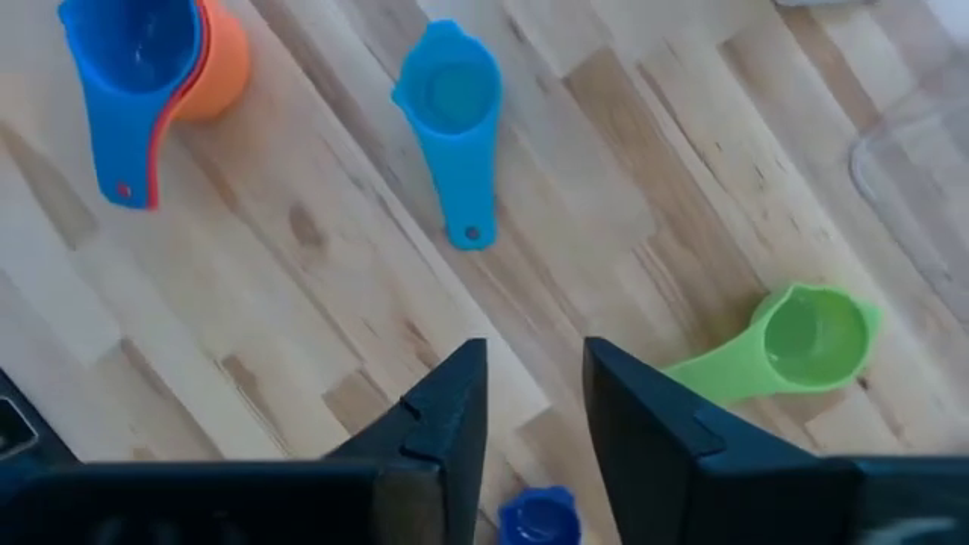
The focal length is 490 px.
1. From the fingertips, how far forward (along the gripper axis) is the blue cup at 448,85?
9.2 inches or so.
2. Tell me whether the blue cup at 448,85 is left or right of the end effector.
Confirmed: left.
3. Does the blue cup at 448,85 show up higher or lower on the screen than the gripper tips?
In the picture, the blue cup at 448,85 appears higher than the gripper tips.
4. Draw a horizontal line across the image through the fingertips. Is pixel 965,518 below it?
Yes.
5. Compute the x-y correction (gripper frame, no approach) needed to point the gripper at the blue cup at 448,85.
Shift 1.6 inches left and 2.3 inches up.
